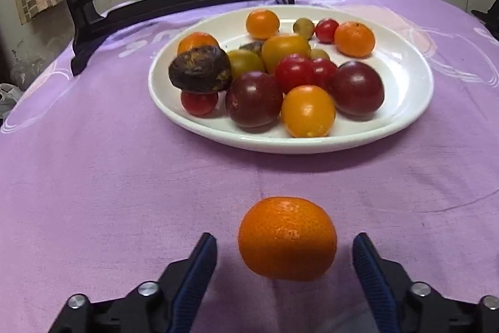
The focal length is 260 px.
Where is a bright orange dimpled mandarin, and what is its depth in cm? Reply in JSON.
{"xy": [286, 235], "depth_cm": 10.1}
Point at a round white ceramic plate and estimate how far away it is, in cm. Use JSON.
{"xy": [404, 69], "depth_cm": 22.0}
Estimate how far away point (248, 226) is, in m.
0.107
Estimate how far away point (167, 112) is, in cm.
15.4
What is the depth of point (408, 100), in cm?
18.9
